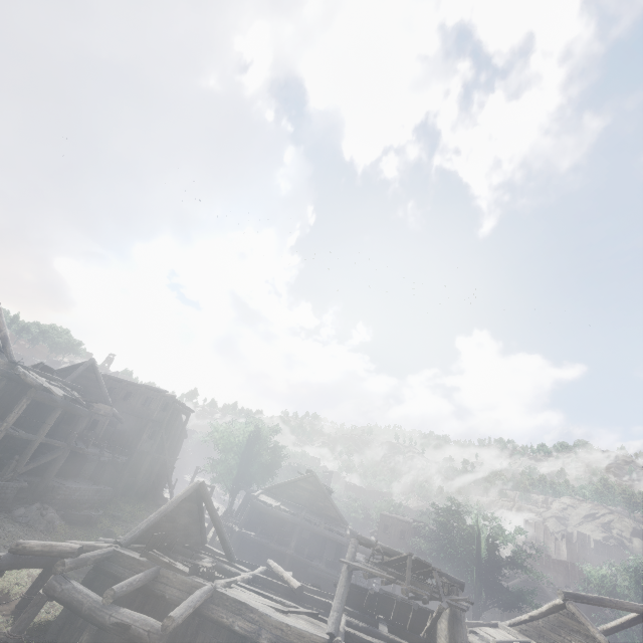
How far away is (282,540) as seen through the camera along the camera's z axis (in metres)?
28.2

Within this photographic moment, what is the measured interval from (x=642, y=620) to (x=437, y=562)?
1528 cm

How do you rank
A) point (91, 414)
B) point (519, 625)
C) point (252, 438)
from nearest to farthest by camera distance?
point (519, 625)
point (91, 414)
point (252, 438)

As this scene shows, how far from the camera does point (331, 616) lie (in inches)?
466

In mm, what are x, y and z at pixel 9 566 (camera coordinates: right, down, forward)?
(-10924, 8566, 11258)

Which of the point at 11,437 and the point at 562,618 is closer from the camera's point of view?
the point at 562,618

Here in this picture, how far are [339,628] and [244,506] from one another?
27.6 metres

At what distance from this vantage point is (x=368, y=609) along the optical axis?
697 inches

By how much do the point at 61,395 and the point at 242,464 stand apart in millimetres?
26395

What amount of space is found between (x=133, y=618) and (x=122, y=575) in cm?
311

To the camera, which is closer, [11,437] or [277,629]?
[277,629]

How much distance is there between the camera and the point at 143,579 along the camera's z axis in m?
11.5

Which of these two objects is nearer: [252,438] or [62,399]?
[62,399]

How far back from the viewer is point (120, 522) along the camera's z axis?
2412 cm

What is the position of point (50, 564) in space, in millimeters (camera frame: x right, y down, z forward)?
(-10804, 9681, 12828)

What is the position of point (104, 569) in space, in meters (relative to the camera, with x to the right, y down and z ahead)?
(-8.37, 9.57, 12.42)

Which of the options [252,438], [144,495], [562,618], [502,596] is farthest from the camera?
[252,438]

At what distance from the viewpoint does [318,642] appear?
10.7m

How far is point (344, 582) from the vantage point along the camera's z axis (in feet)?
43.9

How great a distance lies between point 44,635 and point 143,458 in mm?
25099

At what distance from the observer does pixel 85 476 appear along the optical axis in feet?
89.7

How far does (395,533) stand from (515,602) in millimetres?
11200

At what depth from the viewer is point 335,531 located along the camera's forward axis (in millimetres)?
27047
